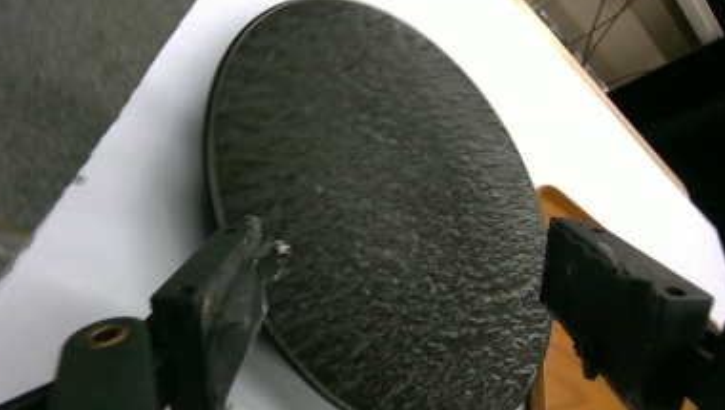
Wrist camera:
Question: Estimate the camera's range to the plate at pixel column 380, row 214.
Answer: Approx. 7.6 inches

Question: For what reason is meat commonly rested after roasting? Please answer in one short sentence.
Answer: Resting helps the meat retain more of its juices when it is carved.

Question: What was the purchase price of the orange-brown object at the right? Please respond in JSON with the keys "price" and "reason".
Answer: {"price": null, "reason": "The purchase price cannot be determined from the photo."}

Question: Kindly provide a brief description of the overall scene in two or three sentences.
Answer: A large, dark, round object with a rough surface rests on a white surface, between the two black jaws of a gripper. Part of an orange-brown object is visible at the right, partly hidden by a jaw. A grey, carpet-like area appears at the upper left.

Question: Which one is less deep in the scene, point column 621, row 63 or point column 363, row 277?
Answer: Point column 363, row 277

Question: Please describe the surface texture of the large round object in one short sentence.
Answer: Its surface is rough and uneven, resembling slate or stone.

